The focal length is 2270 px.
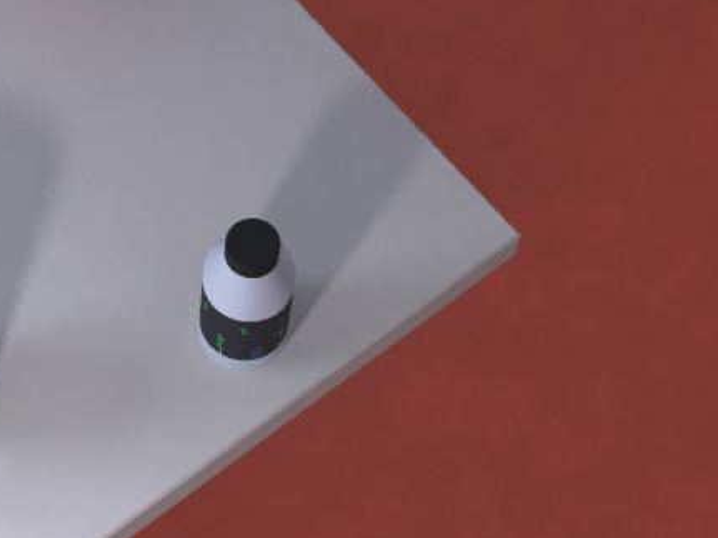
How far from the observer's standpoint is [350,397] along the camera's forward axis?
2187 mm

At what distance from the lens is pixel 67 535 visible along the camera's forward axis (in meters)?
1.253

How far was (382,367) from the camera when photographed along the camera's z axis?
2.205 m

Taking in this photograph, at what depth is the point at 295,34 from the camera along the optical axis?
1417mm

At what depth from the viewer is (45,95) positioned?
138.0 cm

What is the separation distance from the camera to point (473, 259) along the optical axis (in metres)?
1.357
